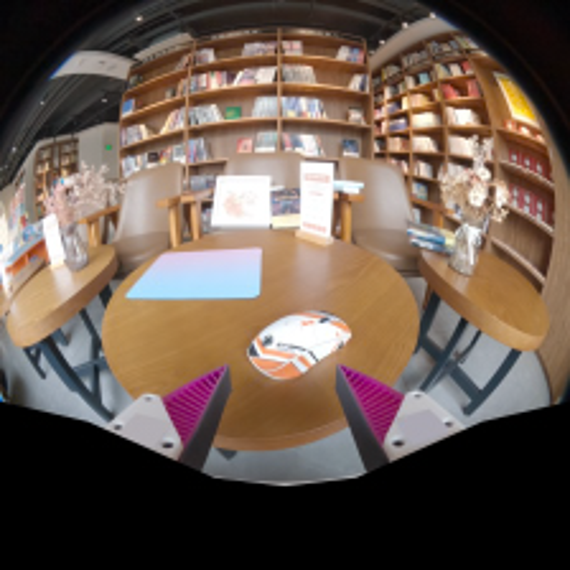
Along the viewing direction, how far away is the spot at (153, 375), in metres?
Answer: 0.211
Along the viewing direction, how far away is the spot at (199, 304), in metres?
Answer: 0.335
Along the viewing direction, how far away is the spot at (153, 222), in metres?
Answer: 1.089
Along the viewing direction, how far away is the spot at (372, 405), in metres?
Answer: 0.097
